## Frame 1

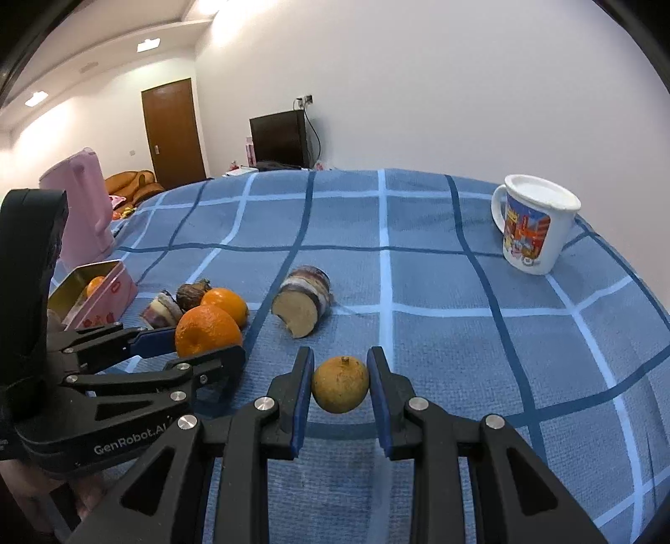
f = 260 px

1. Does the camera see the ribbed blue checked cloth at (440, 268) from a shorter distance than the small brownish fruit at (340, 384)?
no
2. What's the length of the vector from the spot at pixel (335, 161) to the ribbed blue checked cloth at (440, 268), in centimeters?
162.4
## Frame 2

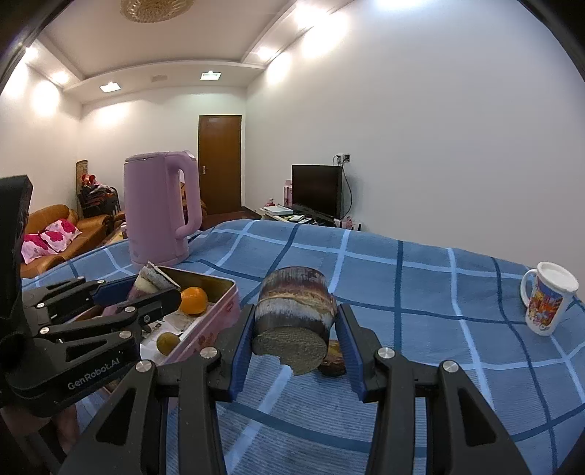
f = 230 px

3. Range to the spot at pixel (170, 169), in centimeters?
35.4
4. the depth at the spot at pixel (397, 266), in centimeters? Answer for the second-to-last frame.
26.3
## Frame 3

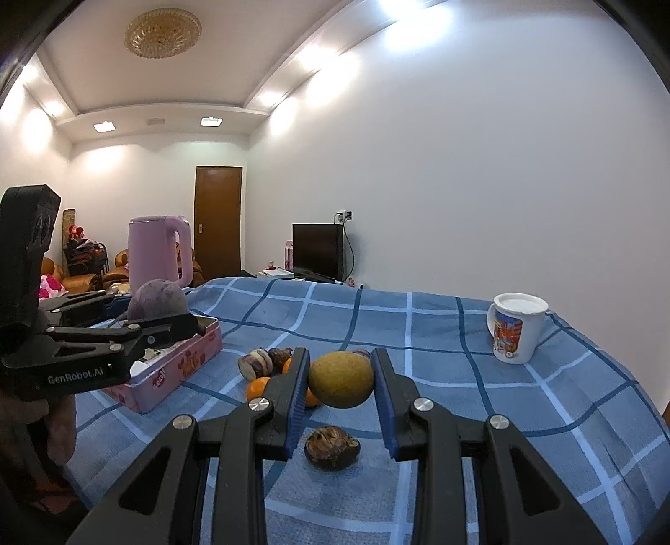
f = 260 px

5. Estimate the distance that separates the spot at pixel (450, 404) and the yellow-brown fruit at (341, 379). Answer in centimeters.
23.2
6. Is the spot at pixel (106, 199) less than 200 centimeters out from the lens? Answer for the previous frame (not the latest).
no
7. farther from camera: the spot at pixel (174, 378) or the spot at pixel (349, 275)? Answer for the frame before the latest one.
spot at pixel (349, 275)
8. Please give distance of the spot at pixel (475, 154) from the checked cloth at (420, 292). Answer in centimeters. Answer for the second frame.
112.7
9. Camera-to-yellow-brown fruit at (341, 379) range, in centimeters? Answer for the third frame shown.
9.8
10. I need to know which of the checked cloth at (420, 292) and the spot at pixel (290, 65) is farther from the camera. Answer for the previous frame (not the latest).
spot at pixel (290, 65)
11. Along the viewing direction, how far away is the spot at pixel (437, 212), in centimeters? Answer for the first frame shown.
32.2
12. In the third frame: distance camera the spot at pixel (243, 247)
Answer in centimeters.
446.5
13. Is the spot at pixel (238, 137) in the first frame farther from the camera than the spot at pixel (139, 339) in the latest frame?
yes
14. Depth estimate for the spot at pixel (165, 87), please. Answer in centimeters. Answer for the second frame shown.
293.4
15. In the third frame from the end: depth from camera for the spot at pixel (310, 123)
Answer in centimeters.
158.4
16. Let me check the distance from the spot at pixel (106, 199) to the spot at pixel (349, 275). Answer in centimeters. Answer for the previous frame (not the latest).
412.6
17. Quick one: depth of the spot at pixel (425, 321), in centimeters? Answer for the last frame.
47.0
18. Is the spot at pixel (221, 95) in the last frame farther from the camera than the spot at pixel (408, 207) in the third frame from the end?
yes
